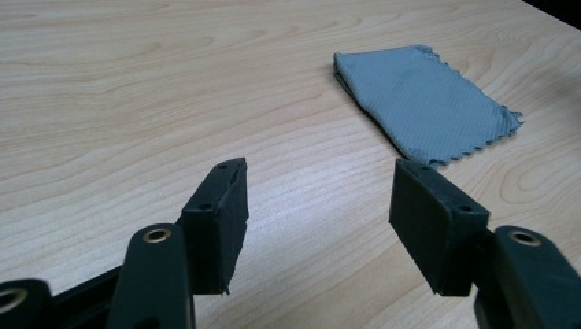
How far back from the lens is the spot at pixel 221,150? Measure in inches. around 6.8 inches
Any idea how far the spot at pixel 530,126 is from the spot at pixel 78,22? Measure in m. around 0.373 meters
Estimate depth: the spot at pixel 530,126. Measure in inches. around 9.6 inches
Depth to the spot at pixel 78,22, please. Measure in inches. around 9.0 inches
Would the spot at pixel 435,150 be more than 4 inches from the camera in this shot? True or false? true
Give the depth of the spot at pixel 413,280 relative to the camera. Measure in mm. around 142 millimeters
